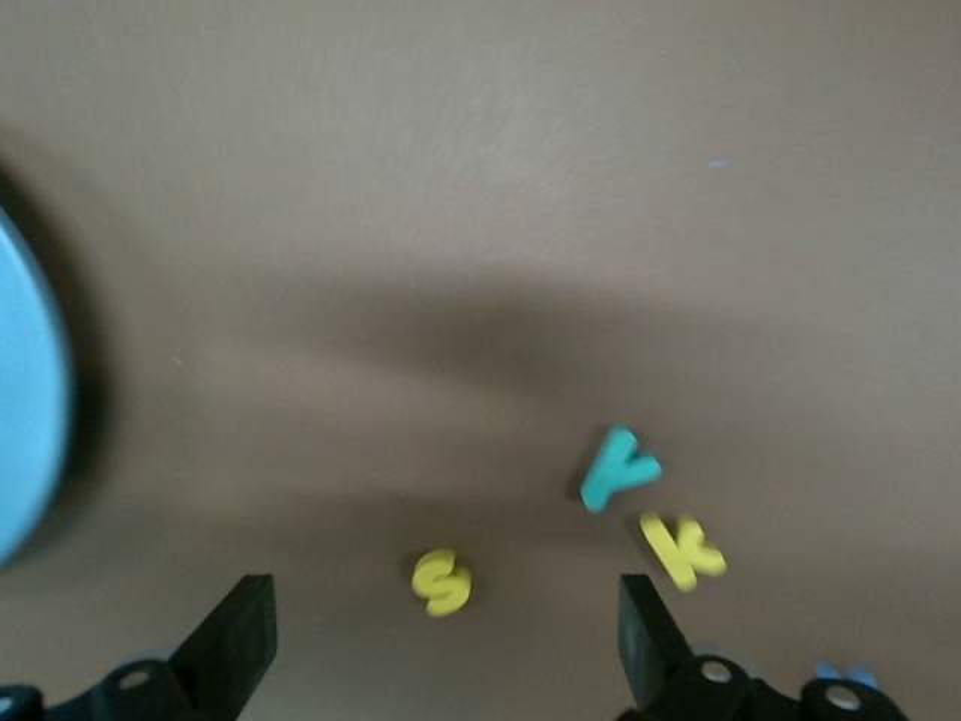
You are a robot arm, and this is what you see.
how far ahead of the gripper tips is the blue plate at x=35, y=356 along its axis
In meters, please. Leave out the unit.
0.047

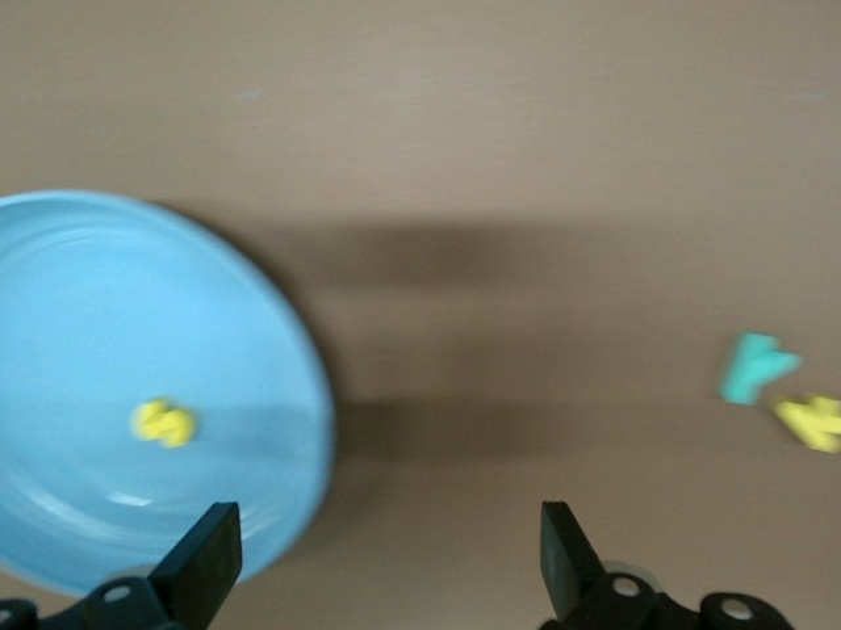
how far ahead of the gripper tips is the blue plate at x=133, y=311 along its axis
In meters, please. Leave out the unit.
0.070

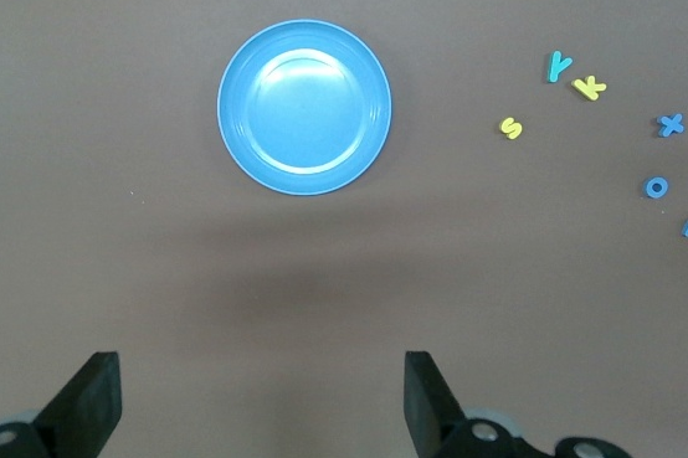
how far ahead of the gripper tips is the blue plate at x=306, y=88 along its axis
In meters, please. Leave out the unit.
0.408

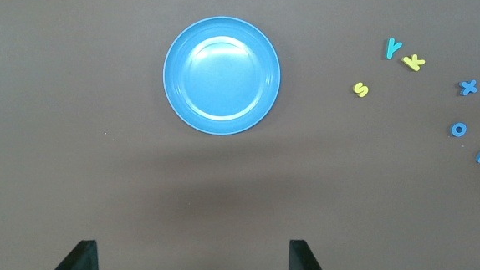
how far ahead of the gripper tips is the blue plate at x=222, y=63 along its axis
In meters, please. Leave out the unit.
0.408

